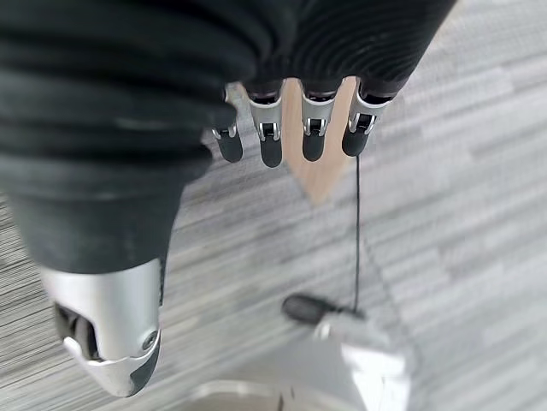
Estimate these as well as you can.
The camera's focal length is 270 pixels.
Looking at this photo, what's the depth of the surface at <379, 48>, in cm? Roughly 8.0 cm.
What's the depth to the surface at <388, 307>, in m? About 0.600 m from the camera.
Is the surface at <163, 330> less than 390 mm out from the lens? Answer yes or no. no
